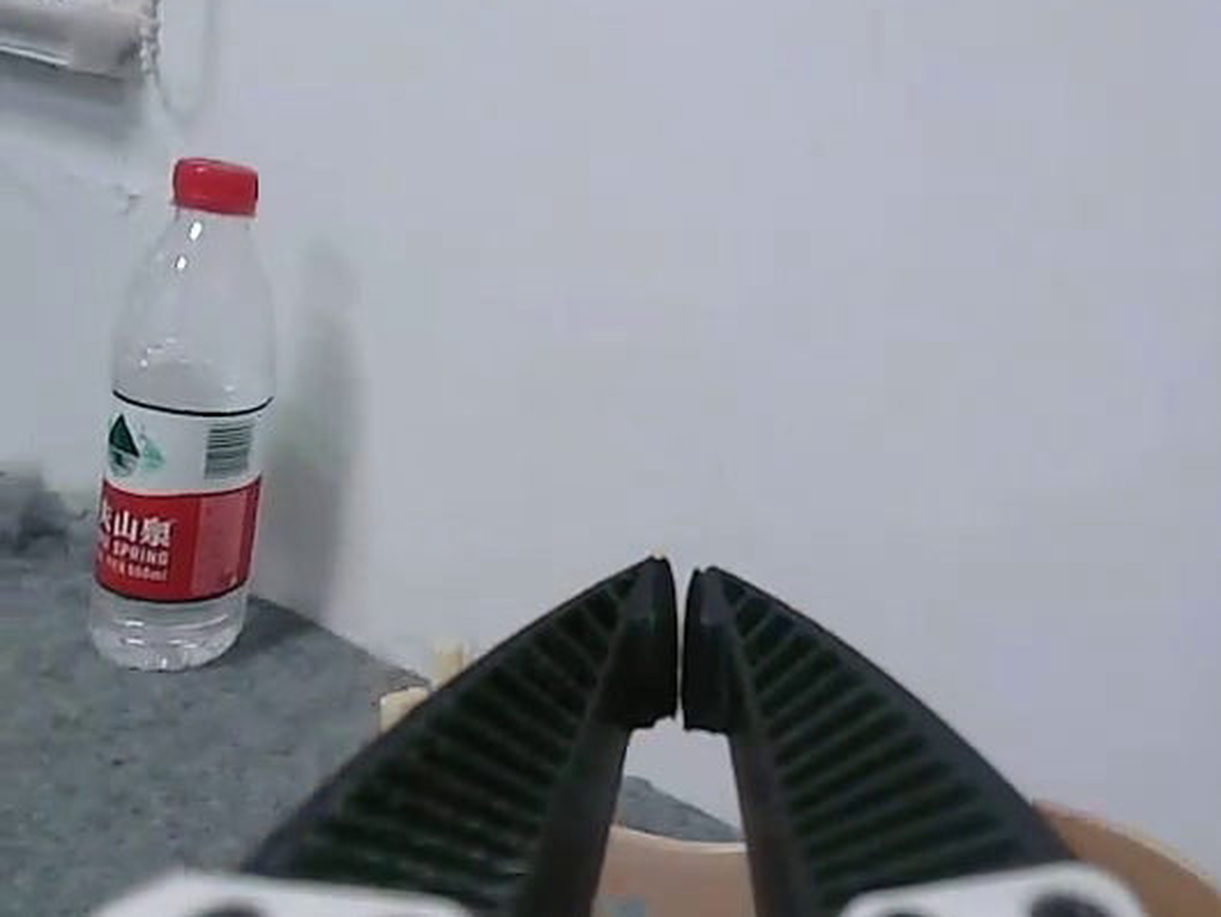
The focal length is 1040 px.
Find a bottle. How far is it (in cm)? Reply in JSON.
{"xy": [185, 425], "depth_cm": 44.6}
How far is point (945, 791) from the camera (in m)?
0.088
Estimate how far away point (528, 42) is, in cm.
47.4
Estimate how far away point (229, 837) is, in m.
0.375
